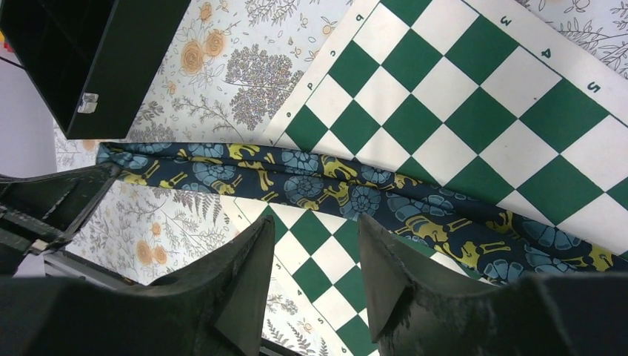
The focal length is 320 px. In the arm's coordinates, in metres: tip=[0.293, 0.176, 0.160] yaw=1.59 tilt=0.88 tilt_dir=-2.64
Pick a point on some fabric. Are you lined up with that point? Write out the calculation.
Fabric: at (483, 235)
Where the gripper would land, going straight down: (401, 184)
Error right in the picture ≈ 0.065 m
Error up in the picture ≈ -0.033 m
Picture right, in the arm's axes = (cos(yaw), sin(yaw)) = (cos(1.59), sin(1.59)) = (-0.019, 1.000)
Picture up, in the arm's axes = (-sin(yaw), cos(yaw)) = (-1.000, -0.019)
Move = error right × picture right + error up × picture up = 0.065 × (-0.019, 1.000) + (-0.033) × (-1.000, -0.019) = (0.032, 0.066) m
Goal = tip + move = (0.293, 0.176) + (0.032, 0.066) = (0.325, 0.242) m
Distance to move = √(0.032² + 0.066²) = 0.073 m
Lined up (within 0.02 m)? 0.073 ≥ 0.02, so no
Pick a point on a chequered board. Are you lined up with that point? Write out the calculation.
Chequered board: at (448, 92)
Where the gripper would land, going straight down: (401, 184)
Error right in the picture ≈ 0.035 m
Error up in the picture ≈ 0.076 m
Picture right, in the arm's axes = (cos(yaw), sin(yaw)) = (cos(1.59), sin(1.59)) = (-0.019, 1.000)
Picture up, in the arm's axes = (-sin(yaw), cos(yaw)) = (-1.000, -0.019)
Move = error right × picture right + error up × picture up = 0.035 × (-0.019, 1.000) + 0.076 × (-1.000, -0.019) = (-0.077, 0.034) m
Goal = tip + move = (0.293, 0.176) + (-0.077, 0.034) = (0.216, 0.210) m
Distance to move = √((-0.077)² + 0.034²) = 0.084 m
Lined up (within 0.02 m)? 0.084 ≥ 0.02, so no
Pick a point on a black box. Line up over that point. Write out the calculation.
Black box: at (103, 78)
Where the gripper would land, going straight down: (401, 184)
Error right in the picture ≈ -0.341 m
Error up in the picture ≈ 0.117 m
Picture right, in the arm's axes = (cos(yaw), sin(yaw)) = (cos(1.59), sin(1.59)) = (-0.019, 1.000)
Picture up, in the arm's axes = (-sin(yaw), cos(yaw)) = (-1.000, -0.019)
Move = error right × picture right + error up × picture up = -0.341 × (-0.019, 1.000) + 0.117 × (-1.000, -0.019) = (-0.111, -0.343) m
Goal = tip + move = (0.293, 0.176) + (-0.111, -0.343) = (0.182, -0.167) m
Distance to move = √((-0.111)² + (-0.343)²) = 0.361 m
Lined up to begin with (within 0.02 m)? 0.361 ≥ 0.02, so no
